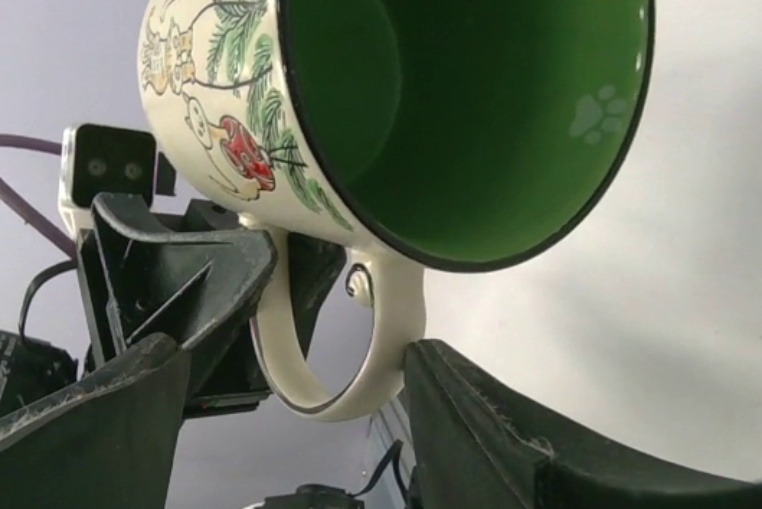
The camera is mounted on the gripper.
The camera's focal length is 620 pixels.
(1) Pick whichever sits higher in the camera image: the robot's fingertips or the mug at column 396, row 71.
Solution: the mug at column 396, row 71
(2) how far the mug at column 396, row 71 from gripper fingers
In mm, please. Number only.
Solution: 120
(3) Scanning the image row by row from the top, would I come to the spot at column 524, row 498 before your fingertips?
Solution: no
